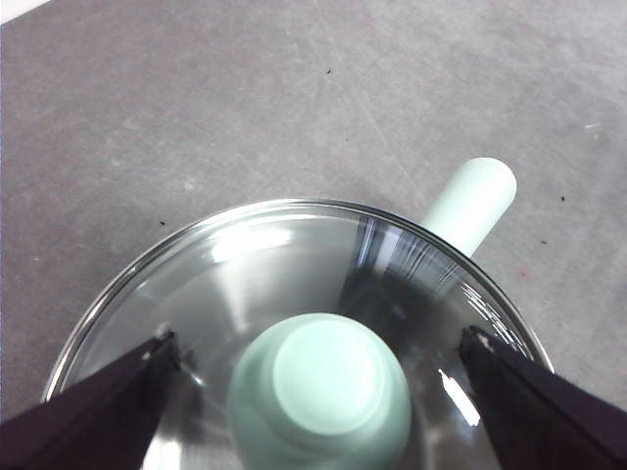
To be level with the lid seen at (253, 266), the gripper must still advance 0.05 m.
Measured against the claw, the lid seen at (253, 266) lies left.
